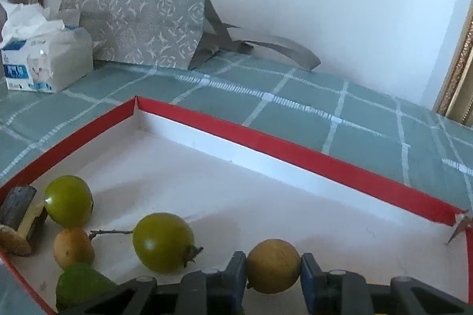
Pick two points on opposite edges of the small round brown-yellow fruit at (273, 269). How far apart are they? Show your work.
Actual size: about 2.6 cm
Edges: (273, 238), (273, 293)
Size in pixels = 293 - 238 = 55 px
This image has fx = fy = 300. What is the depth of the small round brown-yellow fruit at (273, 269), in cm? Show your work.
Depth = focal length * actual size / size in pixels = 300 * 2.6 / 55 = 14.2 cm
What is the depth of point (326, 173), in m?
0.234
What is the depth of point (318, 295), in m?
0.093
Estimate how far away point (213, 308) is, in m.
0.088
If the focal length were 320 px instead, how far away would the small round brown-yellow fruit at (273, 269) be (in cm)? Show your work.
Depth = focal length * actual size / size in pixels = 320 * 2.6 / 55 = 15.1 cm
